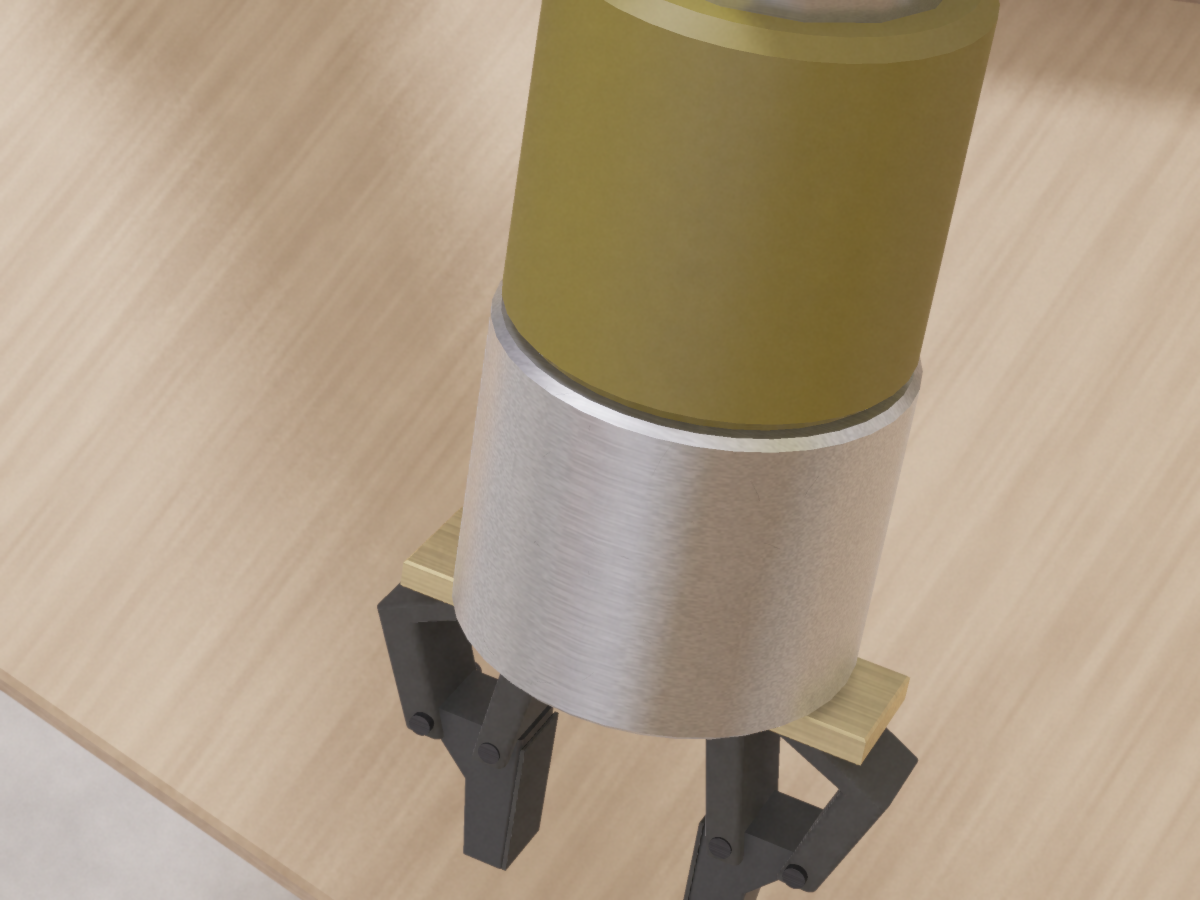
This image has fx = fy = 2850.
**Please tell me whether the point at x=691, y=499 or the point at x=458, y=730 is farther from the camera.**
The point at x=458, y=730

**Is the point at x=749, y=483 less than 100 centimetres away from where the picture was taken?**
Yes

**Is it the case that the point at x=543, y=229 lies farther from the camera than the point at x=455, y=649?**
No

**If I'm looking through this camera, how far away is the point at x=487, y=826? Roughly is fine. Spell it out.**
Fifty-six centimetres

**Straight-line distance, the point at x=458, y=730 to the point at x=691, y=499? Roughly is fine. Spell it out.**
Ten centimetres

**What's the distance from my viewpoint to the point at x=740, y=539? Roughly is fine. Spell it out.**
Forty-seven centimetres

